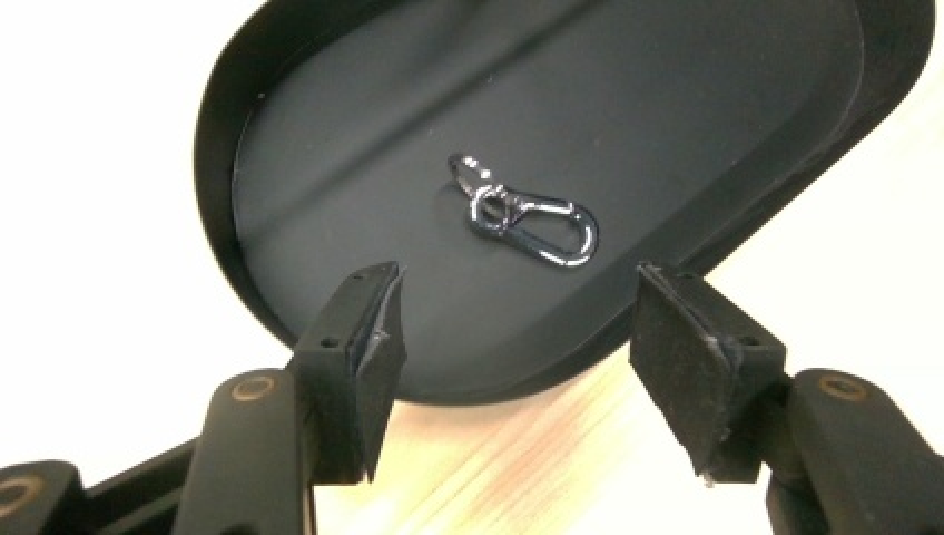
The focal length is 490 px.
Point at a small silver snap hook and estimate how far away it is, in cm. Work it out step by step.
Pixel: (499, 206)
Edges: (462, 188), (596, 249)
Apparent size = sqrt((596 - 462)**2 + (249 - 188)**2) = 147 px
Physical size ~ 5.4 cm
Depth = focal length * physical size / apparent size = 490 * 5.4 / 147 = 18.0 cm
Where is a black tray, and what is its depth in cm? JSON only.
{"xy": [666, 112], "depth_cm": 19.8}
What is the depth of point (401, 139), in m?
0.178
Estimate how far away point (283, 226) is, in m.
0.166
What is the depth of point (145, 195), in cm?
16.1
